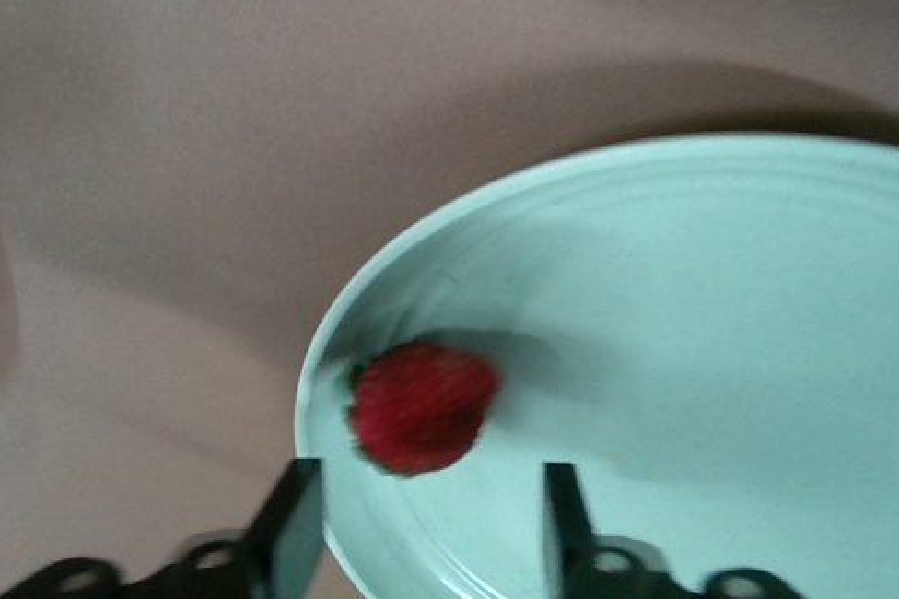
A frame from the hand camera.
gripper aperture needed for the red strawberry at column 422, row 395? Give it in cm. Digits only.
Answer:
2.9
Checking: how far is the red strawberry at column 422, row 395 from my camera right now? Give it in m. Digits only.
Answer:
0.155
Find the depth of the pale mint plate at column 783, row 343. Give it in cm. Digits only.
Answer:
14.8
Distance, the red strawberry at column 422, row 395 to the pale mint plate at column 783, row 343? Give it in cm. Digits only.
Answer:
7.7
